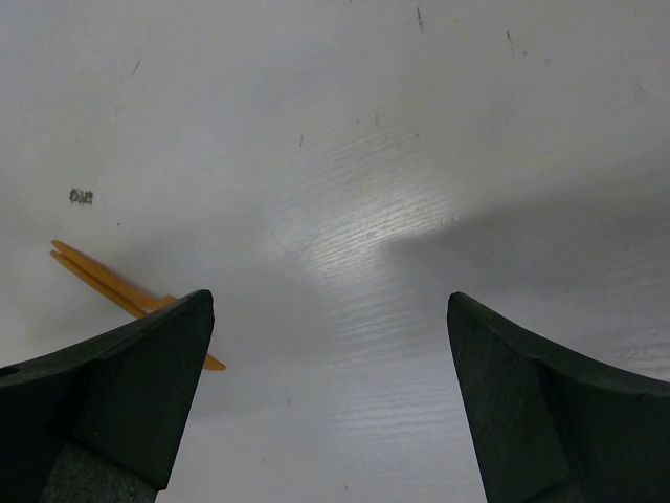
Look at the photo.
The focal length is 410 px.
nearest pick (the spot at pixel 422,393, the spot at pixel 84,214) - the spot at pixel 422,393
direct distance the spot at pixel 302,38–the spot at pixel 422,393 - 20.5 centimetres
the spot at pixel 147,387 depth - 10.1 centimetres
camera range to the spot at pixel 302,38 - 22.5 centimetres
